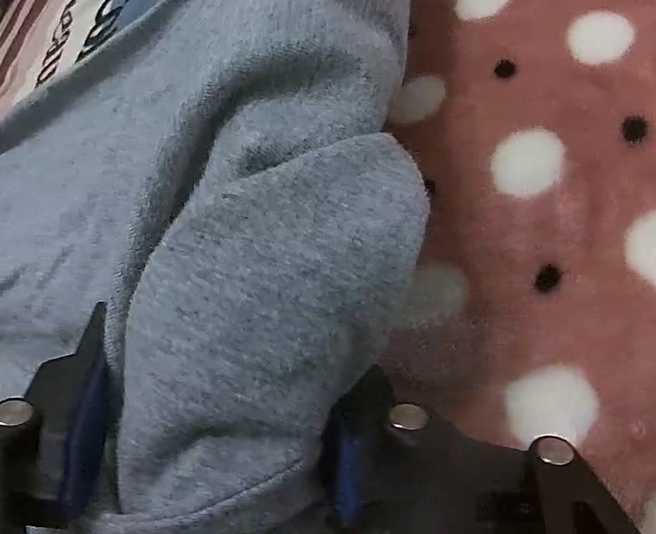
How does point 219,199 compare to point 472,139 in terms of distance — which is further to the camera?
point 472,139

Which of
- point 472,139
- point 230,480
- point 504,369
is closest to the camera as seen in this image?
point 230,480

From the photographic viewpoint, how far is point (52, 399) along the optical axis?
80 millimetres

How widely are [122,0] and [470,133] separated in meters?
0.336

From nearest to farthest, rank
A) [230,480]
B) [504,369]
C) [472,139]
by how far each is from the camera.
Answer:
[230,480] < [504,369] < [472,139]

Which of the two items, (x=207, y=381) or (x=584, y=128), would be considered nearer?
(x=207, y=381)

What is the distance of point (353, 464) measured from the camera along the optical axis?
0.079 meters

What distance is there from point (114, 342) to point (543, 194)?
100mm

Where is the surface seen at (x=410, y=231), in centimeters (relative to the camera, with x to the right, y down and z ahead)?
(1.4, -0.6, 8.6)

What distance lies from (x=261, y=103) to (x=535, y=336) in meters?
0.076

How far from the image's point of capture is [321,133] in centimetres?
9.0

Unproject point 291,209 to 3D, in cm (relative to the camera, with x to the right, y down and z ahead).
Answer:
(-0.6, -0.9, 8.3)

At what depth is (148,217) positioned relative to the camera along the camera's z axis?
0.098m

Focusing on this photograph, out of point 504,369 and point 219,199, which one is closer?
point 219,199

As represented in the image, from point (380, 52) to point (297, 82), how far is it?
20 millimetres

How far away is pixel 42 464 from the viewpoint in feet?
0.227

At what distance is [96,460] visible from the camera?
0.271ft

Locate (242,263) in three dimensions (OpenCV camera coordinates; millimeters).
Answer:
(-14, -1, 82)

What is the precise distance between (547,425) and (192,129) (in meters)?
0.095

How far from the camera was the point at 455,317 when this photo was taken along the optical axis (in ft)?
0.383

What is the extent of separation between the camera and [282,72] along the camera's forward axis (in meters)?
0.093

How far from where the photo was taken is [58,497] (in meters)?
0.065
